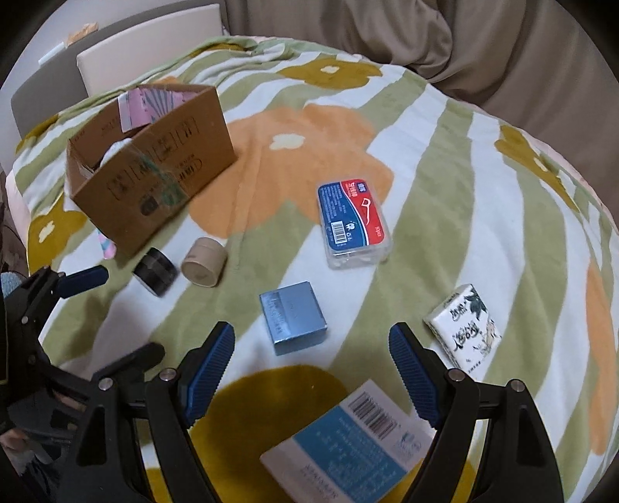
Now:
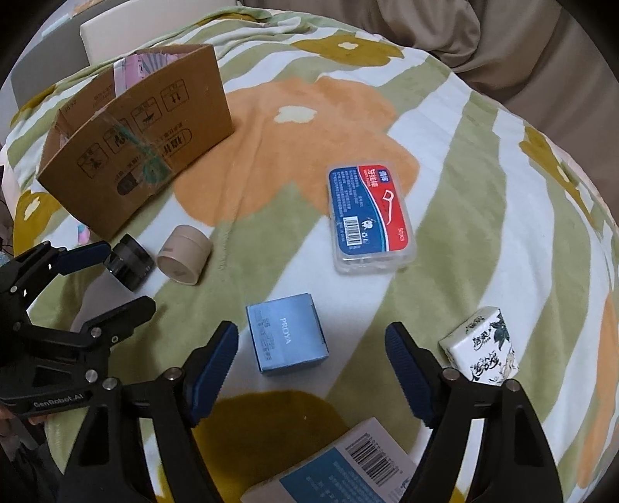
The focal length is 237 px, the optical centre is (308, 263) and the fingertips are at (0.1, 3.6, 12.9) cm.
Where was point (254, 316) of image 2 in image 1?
[266, 301]
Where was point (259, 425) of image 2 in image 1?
[273, 396]
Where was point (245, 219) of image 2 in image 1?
[254, 230]
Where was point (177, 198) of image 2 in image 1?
[192, 217]
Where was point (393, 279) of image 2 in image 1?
[377, 270]
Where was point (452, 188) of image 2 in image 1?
[423, 191]
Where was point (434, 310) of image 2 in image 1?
[415, 291]
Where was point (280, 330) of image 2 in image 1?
[287, 310]
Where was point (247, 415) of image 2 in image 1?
[262, 388]
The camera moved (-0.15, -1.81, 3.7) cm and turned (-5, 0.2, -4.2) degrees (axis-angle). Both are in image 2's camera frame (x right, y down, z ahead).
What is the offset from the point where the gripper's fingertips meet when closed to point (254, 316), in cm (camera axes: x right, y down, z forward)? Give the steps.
In image 1: (266, 301)
Lens distortion: small
Corrected for the turn = (266, 301) rotated by (5, -0.2, 4.2) degrees = (264, 277)
Shift in y = 277 - 316 = -39 px
Pixels from centre = 277 - 263 = 14 px
Depth = (focal length * move down - pixels from centre * move ahead) / shift = (237 * (-1.81) - 14 * 3.7) / (-39) = (-428.97 - 51.8) / (-39) = -480.77 / (-39) = 12.3 cm
Right of the camera ≈ -2.9 cm
Down from the camera ≈ 2.9 cm
Offset = (right, down, depth) - fingertips = (-2.9, 2.9, 12.3) - (0.1, 3.6, 12.9) = (-3.0, -0.7, -0.6) cm
Between the fingers? maybe
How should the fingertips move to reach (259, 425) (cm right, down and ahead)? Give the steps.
In image 1: (273, 396)
Lens distortion: too large to triangulate
Estimated depth ≈ 11.2 cm
Right of the camera ≈ -2.9 cm
Down from the camera ≈ 9.4 cm
Offset = (right, down, depth) - fingertips = (-2.9, 9.4, 11.2) - (0.1, 3.6, 12.9) = (-3.0, 5.8, -1.7) cm
Between the fingers? no
